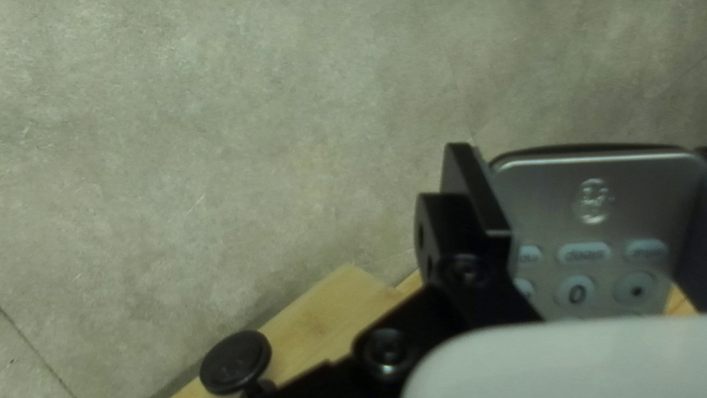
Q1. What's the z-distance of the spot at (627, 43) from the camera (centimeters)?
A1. 55.8 cm

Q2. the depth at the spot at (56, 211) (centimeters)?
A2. 32.8 cm

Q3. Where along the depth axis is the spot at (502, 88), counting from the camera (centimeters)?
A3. 48.9 cm

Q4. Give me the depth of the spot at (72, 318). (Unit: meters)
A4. 0.349 m

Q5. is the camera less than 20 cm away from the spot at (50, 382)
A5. no

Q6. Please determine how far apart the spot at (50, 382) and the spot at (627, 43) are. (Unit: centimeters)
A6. 49.5 cm

